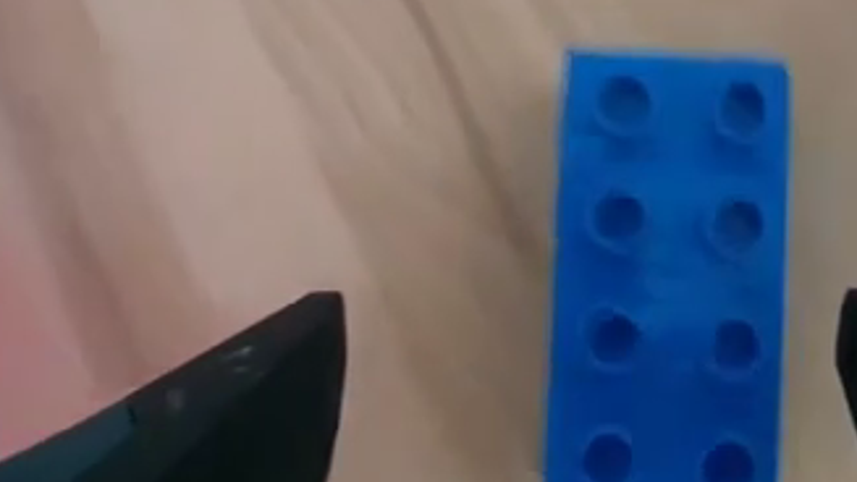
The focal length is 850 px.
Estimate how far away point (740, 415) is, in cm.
11.2
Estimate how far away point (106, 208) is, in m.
0.138
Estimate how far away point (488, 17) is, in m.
0.142
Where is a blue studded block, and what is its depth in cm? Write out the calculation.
Location: (664, 273)
Edge pixels: (552, 281), (785, 289)
Size in pixels = sqrt((785 - 552)^2 + (289 - 281)^2) = 233 px
Real size ≈ 3.1 cm
Distance from the camera = focal length * real size / size in pixels = 850 * 3.1 / 233 = 11.3 cm
